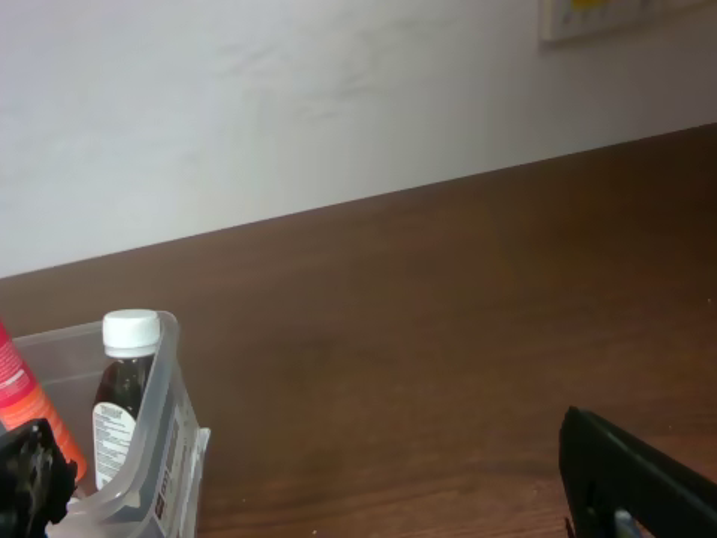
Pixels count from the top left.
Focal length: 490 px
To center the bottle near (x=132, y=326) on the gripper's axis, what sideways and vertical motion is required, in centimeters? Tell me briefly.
Move 8.5 centimeters to the left and 6.7 centimeters down.
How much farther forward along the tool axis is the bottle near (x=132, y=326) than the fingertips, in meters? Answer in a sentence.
The along-axis distance from the fingertips to the bottle near (x=132, y=326) works out to 0.153 meters.
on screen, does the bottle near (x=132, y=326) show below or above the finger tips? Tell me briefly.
In the picture, the bottle near (x=132, y=326) is above the finger tips.
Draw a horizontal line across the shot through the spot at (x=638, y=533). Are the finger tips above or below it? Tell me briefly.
The finger tips appear above the spot at (x=638, y=533) in the shot.
